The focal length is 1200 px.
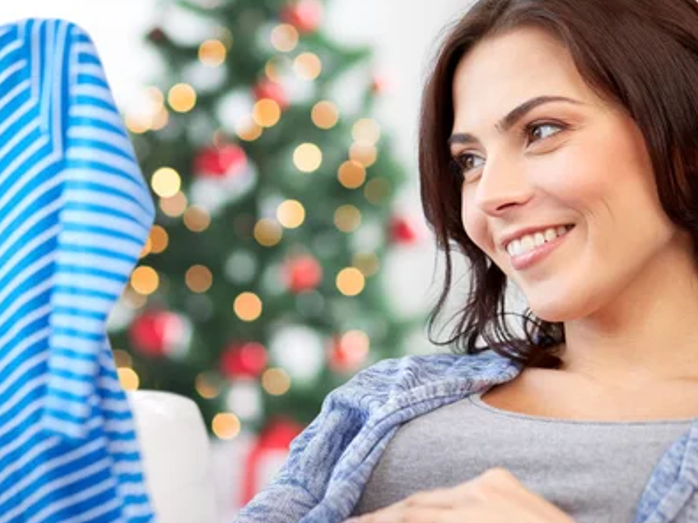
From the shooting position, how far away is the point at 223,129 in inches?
147

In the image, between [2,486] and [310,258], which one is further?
[310,258]

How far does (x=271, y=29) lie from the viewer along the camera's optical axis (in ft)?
12.5

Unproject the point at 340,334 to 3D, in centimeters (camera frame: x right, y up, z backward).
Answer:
(-3, -23, -374)

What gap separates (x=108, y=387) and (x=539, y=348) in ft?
2.60

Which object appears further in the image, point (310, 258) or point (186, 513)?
point (310, 258)

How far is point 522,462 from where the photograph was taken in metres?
1.36

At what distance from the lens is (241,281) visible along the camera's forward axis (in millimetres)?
3728

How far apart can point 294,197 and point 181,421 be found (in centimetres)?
200

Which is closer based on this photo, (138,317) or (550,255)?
(550,255)

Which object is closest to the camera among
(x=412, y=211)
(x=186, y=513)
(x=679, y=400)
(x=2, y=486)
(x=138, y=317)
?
(x=2, y=486)

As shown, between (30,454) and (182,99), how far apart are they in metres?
2.77

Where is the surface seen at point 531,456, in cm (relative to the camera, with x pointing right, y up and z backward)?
(21, -22, -135)

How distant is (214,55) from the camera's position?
3.76 meters

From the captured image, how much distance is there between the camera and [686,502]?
1209mm

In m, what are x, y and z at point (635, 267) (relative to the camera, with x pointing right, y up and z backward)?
(0.35, -0.01, -1.47)

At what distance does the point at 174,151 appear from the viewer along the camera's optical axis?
12.1 feet

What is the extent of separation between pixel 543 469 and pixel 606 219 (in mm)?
306

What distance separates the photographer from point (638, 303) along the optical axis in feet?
4.97

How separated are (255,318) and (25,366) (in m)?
2.69

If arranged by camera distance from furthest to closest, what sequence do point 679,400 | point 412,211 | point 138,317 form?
point 412,211, point 138,317, point 679,400

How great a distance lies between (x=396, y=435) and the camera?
1484 mm

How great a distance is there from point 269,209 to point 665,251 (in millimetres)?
2350
